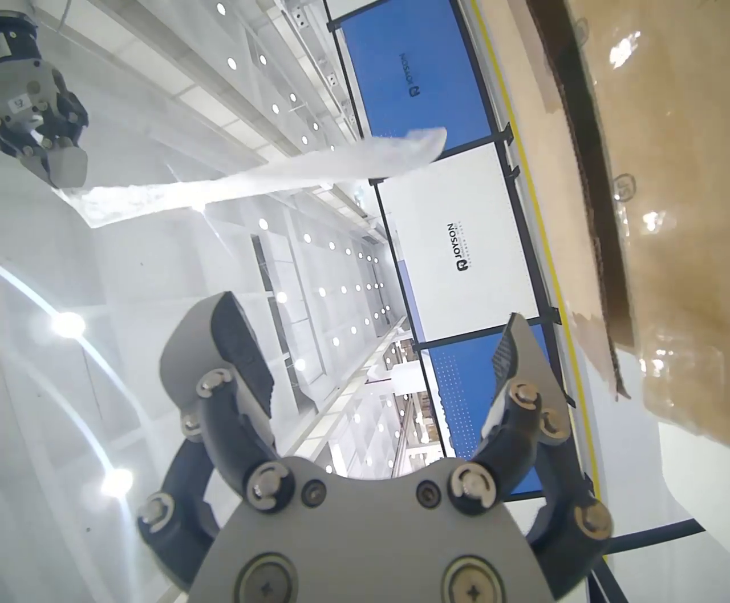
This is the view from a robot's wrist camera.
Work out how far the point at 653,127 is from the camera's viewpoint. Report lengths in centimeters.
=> 7.6 cm
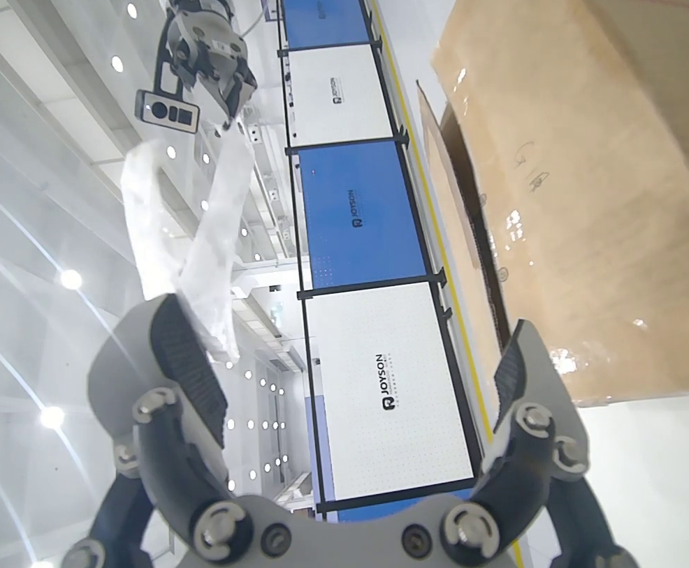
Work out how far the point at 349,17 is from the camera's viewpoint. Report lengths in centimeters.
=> 372.1 cm
